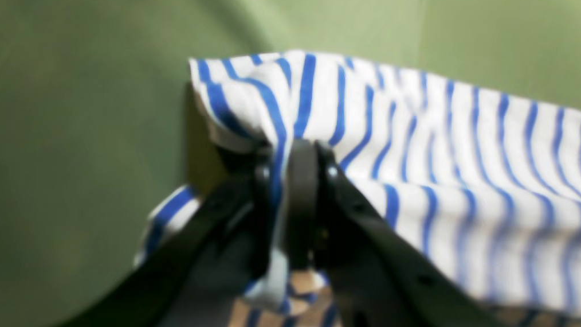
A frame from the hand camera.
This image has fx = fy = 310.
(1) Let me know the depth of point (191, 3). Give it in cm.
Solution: I'd say 21.5 centimeters.
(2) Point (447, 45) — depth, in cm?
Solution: It's about 21.8 centimeters away.
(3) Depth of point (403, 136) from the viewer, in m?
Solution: About 0.169 meters.
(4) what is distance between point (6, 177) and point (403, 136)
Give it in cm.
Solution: About 22.2 centimeters.
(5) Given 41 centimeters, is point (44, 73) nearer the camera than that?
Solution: Yes.
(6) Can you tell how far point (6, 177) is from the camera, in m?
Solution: About 0.172 meters from the camera.
